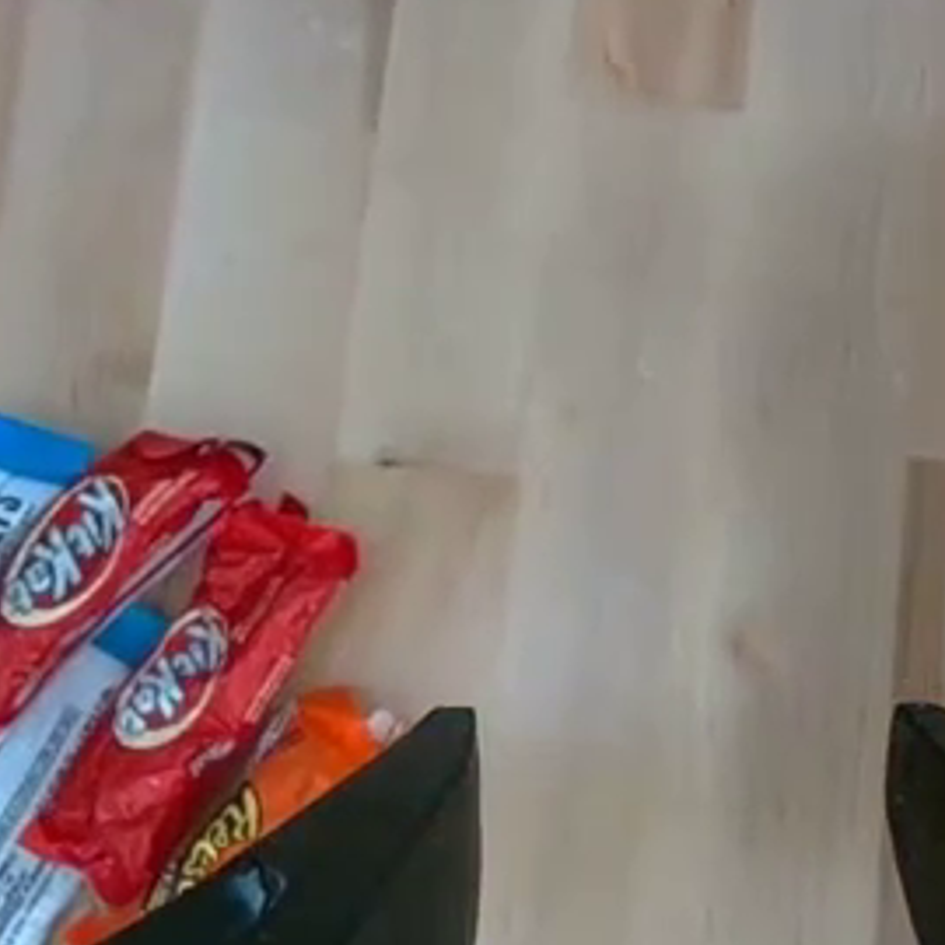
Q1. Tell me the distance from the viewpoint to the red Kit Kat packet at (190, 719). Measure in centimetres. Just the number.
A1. 23.6

